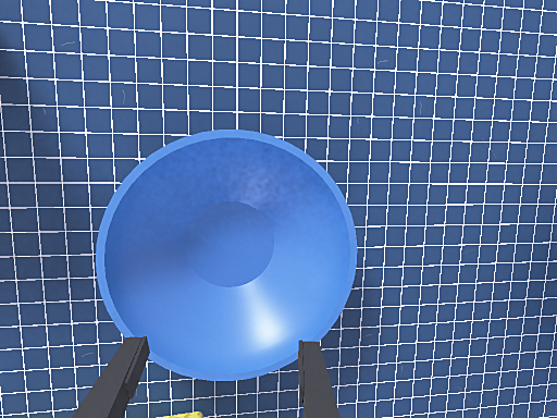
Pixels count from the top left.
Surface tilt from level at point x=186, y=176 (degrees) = 42 deg
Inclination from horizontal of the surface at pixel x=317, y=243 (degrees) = 42 deg
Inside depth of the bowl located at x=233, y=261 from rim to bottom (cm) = 3.5 cm
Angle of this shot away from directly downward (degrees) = 13 deg
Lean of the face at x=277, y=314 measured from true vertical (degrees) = 49 deg
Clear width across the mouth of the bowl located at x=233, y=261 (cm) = 12.6 cm
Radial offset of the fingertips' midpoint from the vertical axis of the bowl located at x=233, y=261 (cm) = 1.2 cm
